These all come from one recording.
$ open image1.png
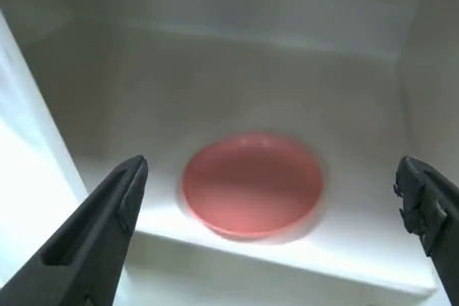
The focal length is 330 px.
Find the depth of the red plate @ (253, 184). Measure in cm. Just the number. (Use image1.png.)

40.2

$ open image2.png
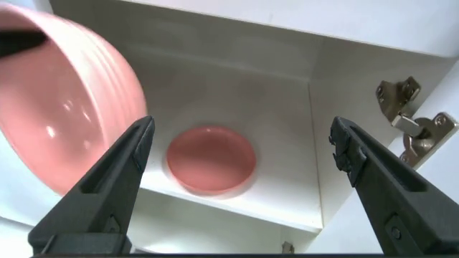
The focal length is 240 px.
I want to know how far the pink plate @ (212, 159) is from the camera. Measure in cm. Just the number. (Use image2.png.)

44.1

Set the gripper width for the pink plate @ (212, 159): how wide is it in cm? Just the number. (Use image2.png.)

16.2

